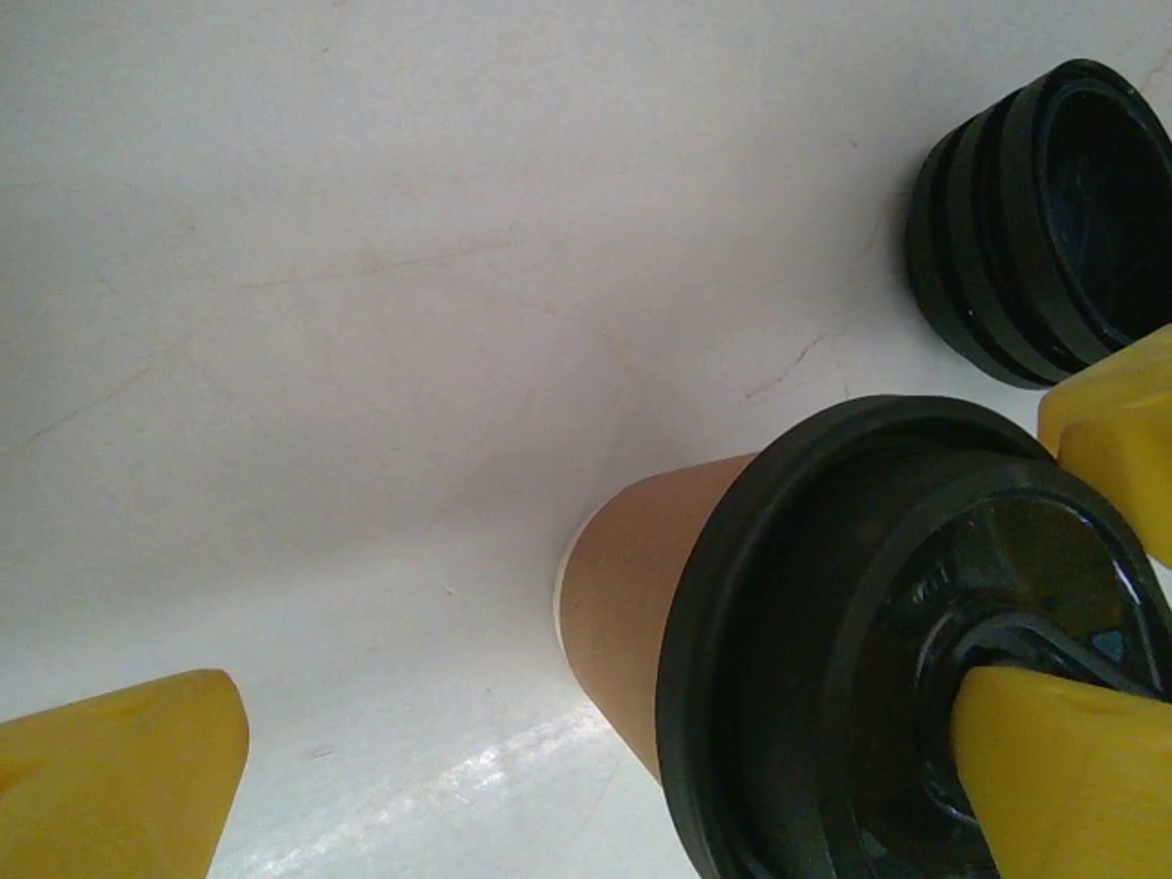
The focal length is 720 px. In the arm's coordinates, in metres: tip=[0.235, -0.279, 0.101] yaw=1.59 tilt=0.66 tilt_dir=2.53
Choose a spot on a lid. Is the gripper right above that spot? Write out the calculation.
Lid: at (859, 641)
Spot straight below the gripper: (451, 608)
Error right in the image: about 0.024 m
Error up in the image: about 0.010 m, ignoring height (the point only appears below the landing spot because of the viewpoint)
Image right, in the arm's axes = (cos(yaw), sin(yaw)) = (cos(1.59), sin(1.59)) = (-0.019, 1.000)
Image up, in the arm's axes = (-sin(yaw), cos(yaw)) = (-1.000, -0.019)
Move = error right * image right + error up * image up = 0.024 * (-0.019, 1.000) + 0.010 * (-1.000, -0.019) = (-0.010, 0.024) m
New position = tip + move = (0.235, -0.279) + (-0.010, 0.024) = (0.225, -0.255) m
Distance to move = sqrt((-0.010)^2 + 0.024^2) = 0.026 m
Lined up (within 0.02 m)? 0.026 >= 0.02, so no
